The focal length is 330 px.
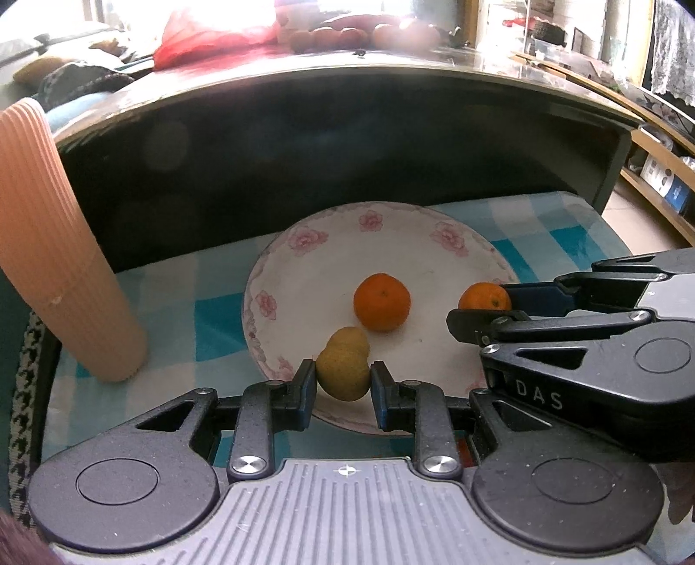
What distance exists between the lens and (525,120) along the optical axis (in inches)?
9.09

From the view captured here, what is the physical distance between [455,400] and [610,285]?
9.7 centimetres

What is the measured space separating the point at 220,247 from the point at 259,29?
495 mm

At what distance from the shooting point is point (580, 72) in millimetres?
908

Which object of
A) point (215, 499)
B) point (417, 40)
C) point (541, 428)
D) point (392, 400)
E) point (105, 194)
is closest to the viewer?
point (215, 499)

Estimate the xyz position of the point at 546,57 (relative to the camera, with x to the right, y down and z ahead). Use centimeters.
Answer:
(99.6, -118.2, 106.4)

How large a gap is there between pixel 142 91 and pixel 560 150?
16.37 inches

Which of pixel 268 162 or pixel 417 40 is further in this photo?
pixel 417 40

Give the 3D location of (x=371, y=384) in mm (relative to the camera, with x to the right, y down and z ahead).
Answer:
(11, 39, 137)

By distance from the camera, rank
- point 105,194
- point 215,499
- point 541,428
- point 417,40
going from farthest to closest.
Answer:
point 417,40, point 105,194, point 541,428, point 215,499

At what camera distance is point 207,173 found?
211mm

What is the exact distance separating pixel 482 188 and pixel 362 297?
0.609 ft

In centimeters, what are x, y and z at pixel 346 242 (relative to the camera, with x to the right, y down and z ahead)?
(0.0, -4.0, 25.1)

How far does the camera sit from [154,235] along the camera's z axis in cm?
24.0

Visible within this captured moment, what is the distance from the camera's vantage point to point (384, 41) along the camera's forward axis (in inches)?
11.51

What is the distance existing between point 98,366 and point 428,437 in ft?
0.669

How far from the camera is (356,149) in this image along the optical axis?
228 millimetres

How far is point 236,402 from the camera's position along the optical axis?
0.098 metres

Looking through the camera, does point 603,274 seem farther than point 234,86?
No

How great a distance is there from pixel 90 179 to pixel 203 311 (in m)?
0.142

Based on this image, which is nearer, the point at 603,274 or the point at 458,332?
the point at 603,274

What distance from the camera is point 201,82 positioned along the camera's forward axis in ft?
0.556

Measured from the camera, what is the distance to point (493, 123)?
0.230m
